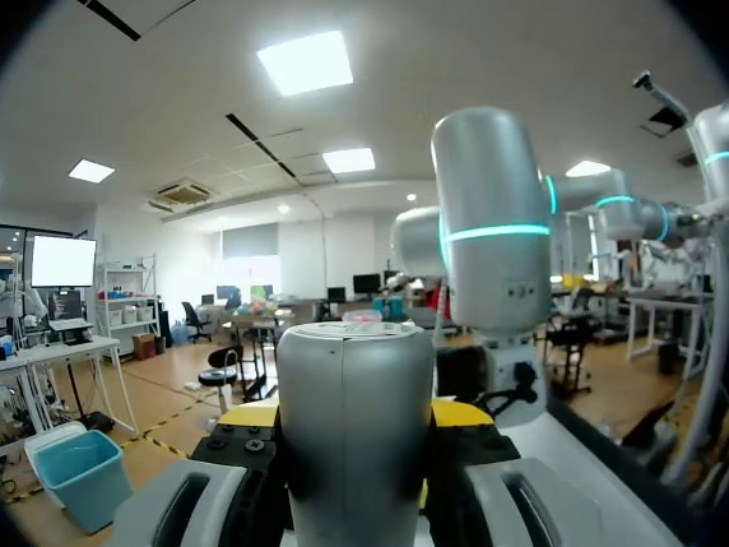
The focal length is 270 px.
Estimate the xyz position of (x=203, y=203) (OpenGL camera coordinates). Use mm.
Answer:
(-2895, 1297, -4141)

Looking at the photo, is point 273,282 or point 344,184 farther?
point 273,282

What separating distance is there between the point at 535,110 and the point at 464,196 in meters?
2.85

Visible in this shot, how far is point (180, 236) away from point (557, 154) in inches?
266.09

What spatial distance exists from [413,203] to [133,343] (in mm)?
5510

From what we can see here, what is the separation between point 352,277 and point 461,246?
469.3 centimetres

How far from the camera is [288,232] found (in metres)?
5.04

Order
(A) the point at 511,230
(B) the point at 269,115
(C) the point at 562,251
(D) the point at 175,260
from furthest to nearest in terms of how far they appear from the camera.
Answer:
(D) the point at 175,260, (C) the point at 562,251, (B) the point at 269,115, (A) the point at 511,230

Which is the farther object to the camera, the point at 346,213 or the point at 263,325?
the point at 346,213

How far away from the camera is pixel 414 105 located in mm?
2150

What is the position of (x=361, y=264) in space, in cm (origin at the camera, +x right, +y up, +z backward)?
(-5.7, 16.1, -488.5)

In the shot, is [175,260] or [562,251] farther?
[175,260]

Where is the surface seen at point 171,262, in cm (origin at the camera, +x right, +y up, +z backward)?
(-382.9, 27.1, -437.8)

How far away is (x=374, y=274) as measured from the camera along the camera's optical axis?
4.65 metres

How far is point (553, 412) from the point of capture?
398mm

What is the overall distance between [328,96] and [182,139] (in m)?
1.56

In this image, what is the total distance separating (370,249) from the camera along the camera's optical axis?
4892mm

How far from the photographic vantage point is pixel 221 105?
174.9 centimetres

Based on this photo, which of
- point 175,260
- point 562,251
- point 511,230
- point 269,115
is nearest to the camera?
point 511,230

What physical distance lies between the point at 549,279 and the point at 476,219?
0.08 metres

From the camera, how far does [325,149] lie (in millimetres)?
2999

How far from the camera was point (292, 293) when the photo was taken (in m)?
4.98

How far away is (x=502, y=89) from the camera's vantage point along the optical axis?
1744 millimetres
